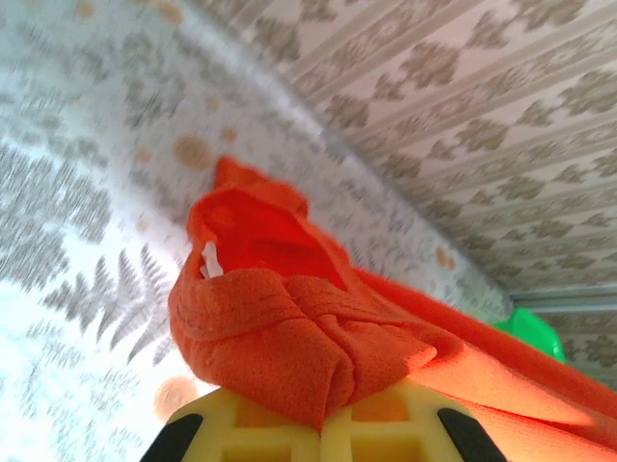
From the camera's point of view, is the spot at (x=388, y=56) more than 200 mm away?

yes

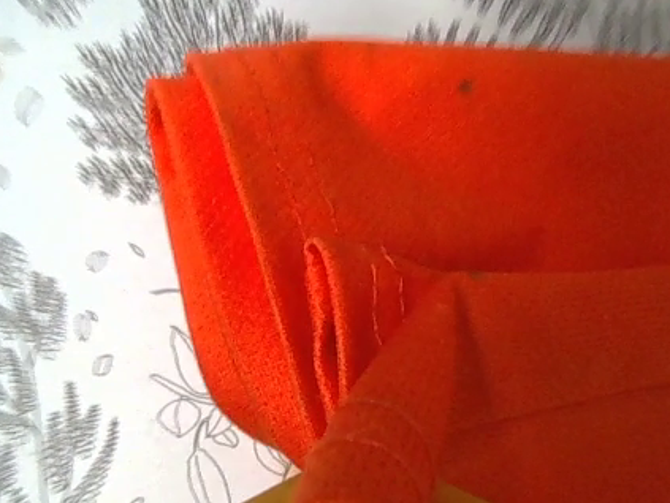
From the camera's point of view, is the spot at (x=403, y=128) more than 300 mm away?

no

